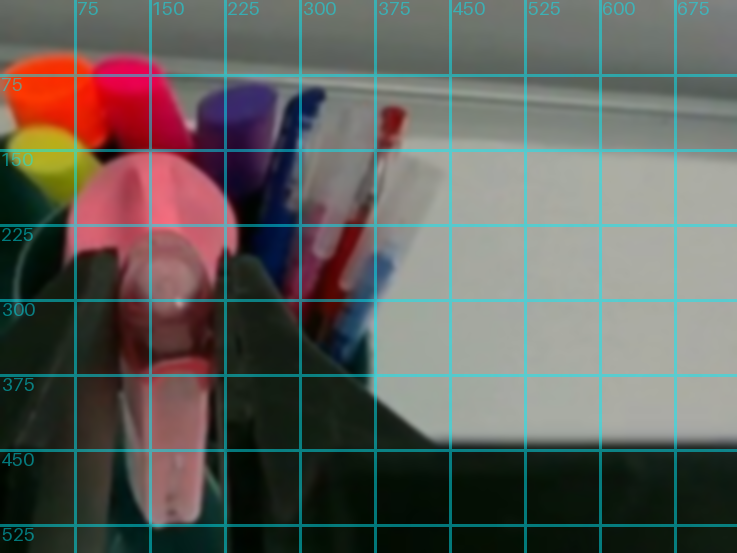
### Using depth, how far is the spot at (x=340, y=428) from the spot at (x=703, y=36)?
20.6 inches

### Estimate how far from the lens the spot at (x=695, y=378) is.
18.3 inches

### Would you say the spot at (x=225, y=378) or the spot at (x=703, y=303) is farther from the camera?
the spot at (x=703, y=303)

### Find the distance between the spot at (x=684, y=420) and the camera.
17.9 inches

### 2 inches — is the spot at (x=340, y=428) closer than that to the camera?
no

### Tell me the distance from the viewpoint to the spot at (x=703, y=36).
22.1 inches

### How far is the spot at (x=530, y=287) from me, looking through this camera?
18.2 inches

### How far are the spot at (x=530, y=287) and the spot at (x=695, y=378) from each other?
3.0 inches

